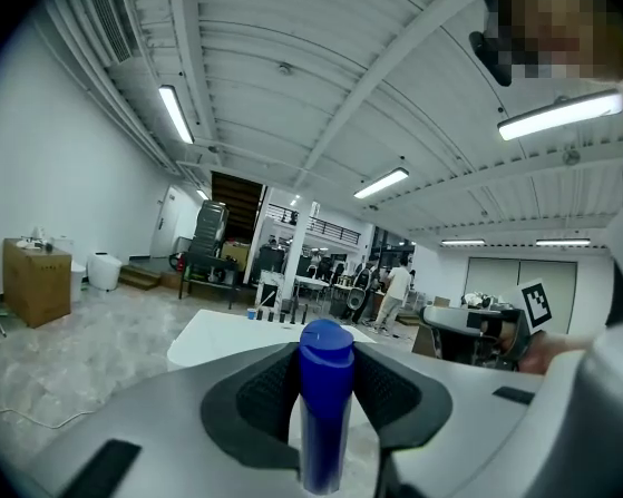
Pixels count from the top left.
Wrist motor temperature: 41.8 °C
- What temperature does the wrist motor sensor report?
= 41.8 °C
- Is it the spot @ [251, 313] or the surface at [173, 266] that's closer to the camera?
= spot @ [251, 313]
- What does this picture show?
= A wide-angle view from a gripper with a blue cylindrical object between its dark jaws, in a large white workshop-like room with a white table, a cardboard box and people in the background.
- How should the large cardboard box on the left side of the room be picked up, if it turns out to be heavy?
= With two hands, supporting its base
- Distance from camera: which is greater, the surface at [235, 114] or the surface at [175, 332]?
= surface at [235, 114]
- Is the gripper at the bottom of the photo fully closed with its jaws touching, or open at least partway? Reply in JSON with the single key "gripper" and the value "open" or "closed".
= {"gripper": "open"}
